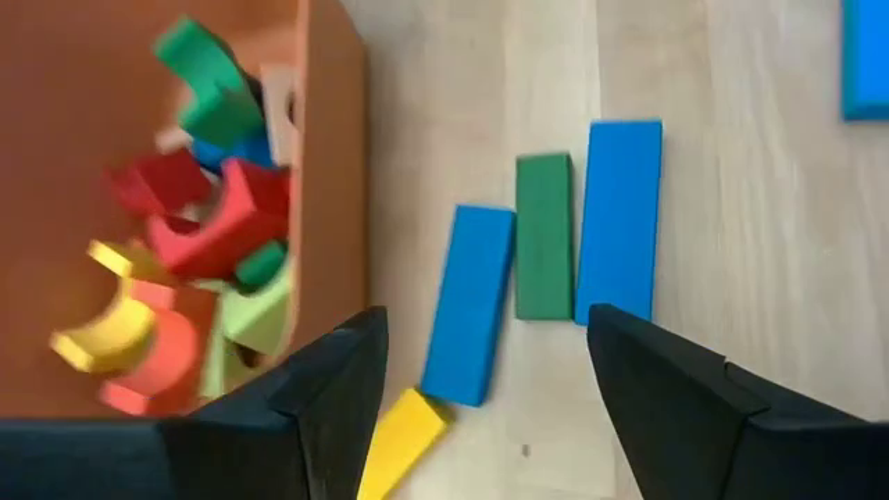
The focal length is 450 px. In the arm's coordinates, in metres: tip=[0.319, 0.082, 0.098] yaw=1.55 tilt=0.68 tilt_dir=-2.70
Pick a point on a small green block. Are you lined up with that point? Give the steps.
Small green block: pixel (545, 254)
Going straight down, the gripper lands at: (550, 349)
Offset right in the image ≈ 0.002 m
Offset up in the image ≈ 0.040 m
Image right, in the arm's axes = (cos(yaw), sin(yaw)) = (cos(1.55), sin(1.55)) = (0.021, 1.000)
Image up, in the arm's axes = (-sin(yaw), cos(yaw)) = (-1.000, 0.021)
Move = offset right × image right + offset up × image up = 0.002 × (0.021, 1.000) + 0.040 × (-1.000, 0.021) = (-0.040, 0.003) m
New position = tip + move = (0.319, 0.082) + (-0.040, 0.003) = (0.279, 0.085) m
Length of the move = √((-0.040)² + 0.003²) = 0.040 m
Lined up (within 0.02 m)? 0.040 ≥ 0.02, so no
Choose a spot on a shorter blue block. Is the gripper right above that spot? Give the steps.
Shorter blue block: pixel (863, 67)
Going straight down, the gripper lands at: (550, 349)
Offset right in the image ≈ 0.125 m
Offset up in the image ≈ 0.100 m
Image right, in the arm's axes = (cos(yaw), sin(yaw)) = (cos(1.55), sin(1.55)) = (0.021, 1.000)
Image up, in the arm's axes = (-sin(yaw), cos(yaw)) = (-1.000, 0.021)
Move = offset right × image right + offset up × image up = 0.125 × (0.021, 1.000) + 0.100 × (-1.000, 0.021) = (-0.097, 0.127) m
New position = tip + move = (0.319, 0.082) + (-0.097, 0.127) = (0.222, 0.209) m
Length of the move = √((-0.097)² + 0.127²) = 0.160 m
Lined up (within 0.02 m)? 0.160 ≥ 0.02, so no
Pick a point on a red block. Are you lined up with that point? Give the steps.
Red block: pixel (202, 250)
Going straight down, the gripper lands at: (550, 349)
Offset right in the image ≈ -0.149 m
Offset up in the image ≈ 0.046 m
Image right, in the arm's axes = (cos(yaw), sin(yaw)) = (cos(1.55), sin(1.55)) = (0.021, 1.000)
Image up, in the arm's axes = (-sin(yaw), cos(yaw)) = (-1.000, 0.021)
Move = offset right × image right + offset up × image up = -0.149 × (0.021, 1.000) + 0.046 × (-1.000, 0.021) = (-0.049, -0.148) m
New position = tip + move = (0.319, 0.082) + (-0.049, -0.148) = (0.270, -0.066) m
Length of the move = √((-0.049)² + (-0.148)²) = 0.156 m
Lined up (within 0.02 m)? 0.156 ≥ 0.02, so no
